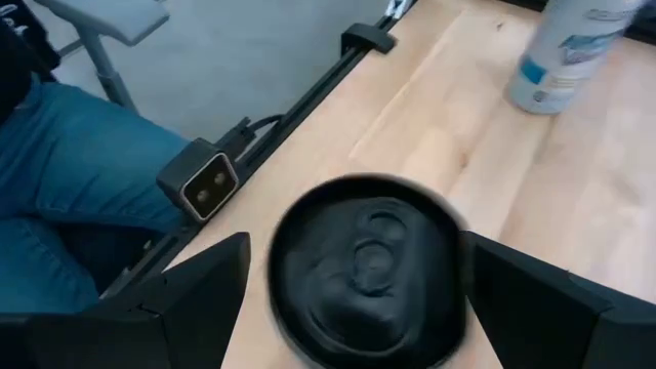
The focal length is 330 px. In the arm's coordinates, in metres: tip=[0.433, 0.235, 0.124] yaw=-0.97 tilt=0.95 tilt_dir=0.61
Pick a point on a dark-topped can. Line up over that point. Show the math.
Dark-topped can: at (369, 269)
Going straight down, the gripper lands at: (358, 241)
Error right in the picture ≈ 0.002 m
Error up in the picture ≈ -0.011 m
Picture right, in the arm's axes = (cos(yaw), sin(yaw)) = (cos(-0.97), sin(-0.97)) = (0.565, -0.825)
Picture up, in the arm's axes = (-sin(yaw), cos(yaw)) = (0.825, 0.565)
Move = error right × picture right + error up × picture up = 0.002 × (0.565, -0.825) + (-0.011) × (0.825, 0.565) = (-0.008, -0.008) m
Goal = tip + move = (0.433, 0.235) + (-0.008, -0.008) = (0.425, 0.227) m
Distance to move = √((-0.008)² + (-0.008)²) = 0.011 m
Lined up to begin with (within 0.02 m)? 0.011 < 0.02, so yes
